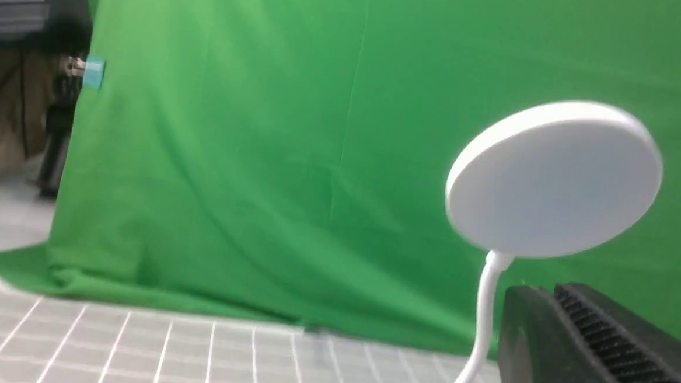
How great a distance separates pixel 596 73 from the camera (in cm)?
65.9

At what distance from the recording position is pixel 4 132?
1236 mm

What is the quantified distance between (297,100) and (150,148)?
0.183 meters

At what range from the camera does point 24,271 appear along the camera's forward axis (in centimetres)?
62.9

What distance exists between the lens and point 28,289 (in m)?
0.594

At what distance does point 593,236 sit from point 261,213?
0.460 metres

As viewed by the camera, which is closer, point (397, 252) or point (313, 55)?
point (313, 55)

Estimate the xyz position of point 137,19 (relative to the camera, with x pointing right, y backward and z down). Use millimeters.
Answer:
(-232, -611, -197)

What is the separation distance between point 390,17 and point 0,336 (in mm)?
528

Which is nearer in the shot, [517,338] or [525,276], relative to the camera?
[517,338]

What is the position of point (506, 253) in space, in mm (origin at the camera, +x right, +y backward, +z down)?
(80, -254, 30)

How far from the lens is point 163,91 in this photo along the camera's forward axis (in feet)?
2.034

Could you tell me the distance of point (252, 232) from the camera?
2.134 ft

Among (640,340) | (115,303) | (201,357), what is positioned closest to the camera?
(640,340)

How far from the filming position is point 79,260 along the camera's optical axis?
63.6 cm

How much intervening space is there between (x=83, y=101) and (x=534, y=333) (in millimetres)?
634

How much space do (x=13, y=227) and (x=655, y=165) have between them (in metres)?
0.782

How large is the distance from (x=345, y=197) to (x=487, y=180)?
43.1 centimetres

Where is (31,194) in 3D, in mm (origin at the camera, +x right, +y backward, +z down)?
(-507, -877, 5)

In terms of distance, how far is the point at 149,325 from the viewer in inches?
23.06

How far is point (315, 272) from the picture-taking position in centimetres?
66.0

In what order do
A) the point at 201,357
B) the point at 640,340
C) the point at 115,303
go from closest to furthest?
the point at 640,340 < the point at 201,357 < the point at 115,303

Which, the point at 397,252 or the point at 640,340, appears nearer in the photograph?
the point at 640,340
